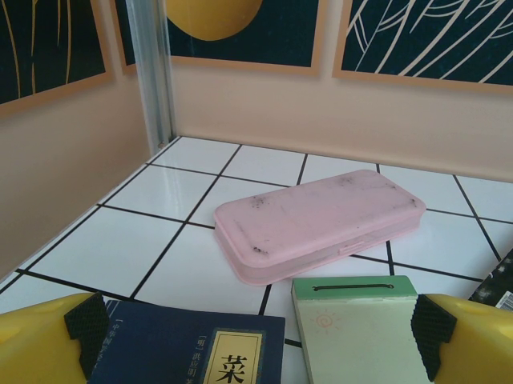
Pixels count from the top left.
<question>Dragging the green notepad to the left in the image: toward the centre or away from the centre?</question>
<answer>Toward the centre</answer>
<question>To keep the green notepad in the shot while discarding one half, left or right, which half goes?</question>
<answer>Left</answer>
